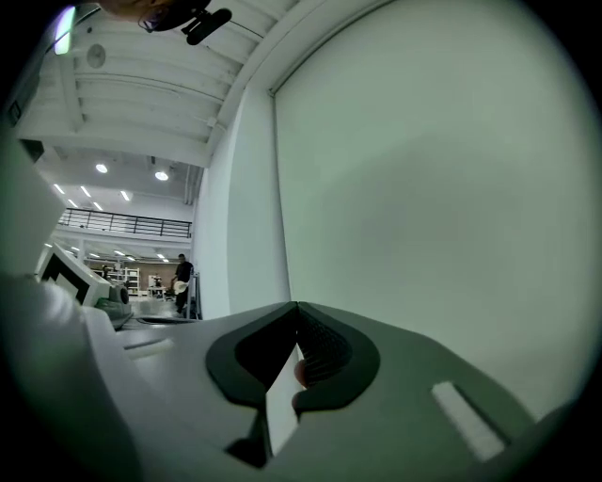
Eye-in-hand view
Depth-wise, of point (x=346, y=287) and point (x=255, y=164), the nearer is point (x=346, y=287).
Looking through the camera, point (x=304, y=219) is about forty-four centimetres away.
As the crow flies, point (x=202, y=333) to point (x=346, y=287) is thirty-two centimetres.
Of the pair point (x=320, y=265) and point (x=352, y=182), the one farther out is point (x=320, y=265).
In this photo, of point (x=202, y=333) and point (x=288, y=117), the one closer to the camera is point (x=202, y=333).
